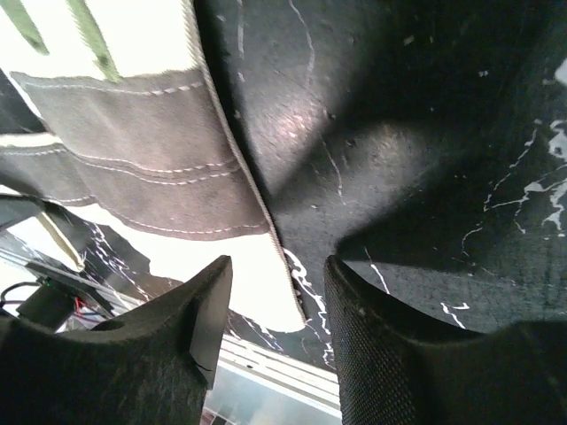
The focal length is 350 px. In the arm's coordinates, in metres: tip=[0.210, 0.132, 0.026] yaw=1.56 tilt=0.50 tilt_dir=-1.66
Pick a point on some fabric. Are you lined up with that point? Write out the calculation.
Fabric: pixel (138, 155)
Going straight down, the gripper lands at: (293, 239)
Offset right in the picture ≈ -0.059 m
Offset up in the picture ≈ 0.038 m
Picture right, in the arm's axes = (cos(yaw), sin(yaw)) = (cos(1.56), sin(1.56)) = (0.011, 1.000)
Picture up, in the arm's axes = (-sin(yaw), cos(yaw)) = (-1.000, 0.011)
Move = offset right × picture right + offset up × picture up = -0.059 × (0.011, 1.000) + 0.038 × (-1.000, 0.011) = (-0.039, -0.059) m
Target = tip + move = (0.210, 0.132) + (-0.039, -0.059) = (0.171, 0.073) m
Distance to move = √((-0.039)² + (-0.059)²) = 0.071 m
Lined up (within 0.02 m)? 0.071 ≥ 0.02, so no
